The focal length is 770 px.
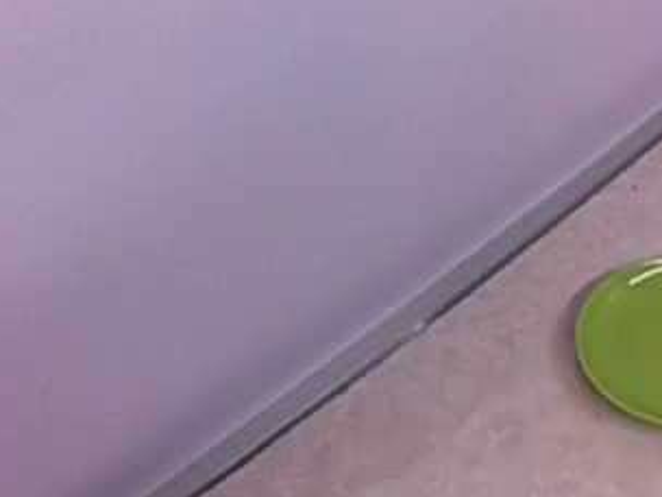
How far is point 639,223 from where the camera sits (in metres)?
0.582

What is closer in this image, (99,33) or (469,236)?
(99,33)

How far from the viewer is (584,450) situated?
44.3 centimetres

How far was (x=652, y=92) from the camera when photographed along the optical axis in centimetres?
68.2

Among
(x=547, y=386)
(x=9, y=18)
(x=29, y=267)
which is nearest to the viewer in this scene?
(x=9, y=18)

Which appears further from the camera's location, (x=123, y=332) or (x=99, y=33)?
(x=123, y=332)

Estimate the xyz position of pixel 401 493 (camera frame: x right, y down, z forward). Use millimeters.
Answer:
(40, 151, 457)

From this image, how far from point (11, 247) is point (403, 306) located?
0.986 feet

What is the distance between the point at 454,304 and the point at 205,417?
0.660 feet

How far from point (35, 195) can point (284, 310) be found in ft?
0.628

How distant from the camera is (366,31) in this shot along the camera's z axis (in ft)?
1.490

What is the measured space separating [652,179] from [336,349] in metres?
0.310

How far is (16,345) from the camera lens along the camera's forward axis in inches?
15.53

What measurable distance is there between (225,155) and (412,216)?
166mm

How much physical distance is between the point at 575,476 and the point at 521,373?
91 millimetres

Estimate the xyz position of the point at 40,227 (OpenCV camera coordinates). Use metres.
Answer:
(-0.150, -0.009, 0.379)

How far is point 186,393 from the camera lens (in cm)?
48.0

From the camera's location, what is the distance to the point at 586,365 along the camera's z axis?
471 mm

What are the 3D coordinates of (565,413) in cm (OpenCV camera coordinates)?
(14.7, 10.7, 46.9)

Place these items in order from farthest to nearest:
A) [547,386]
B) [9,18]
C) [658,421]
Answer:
[547,386] > [658,421] > [9,18]

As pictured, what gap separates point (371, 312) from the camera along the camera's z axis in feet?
1.829

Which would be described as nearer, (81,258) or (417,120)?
(81,258)

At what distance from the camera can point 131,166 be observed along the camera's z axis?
0.397 m
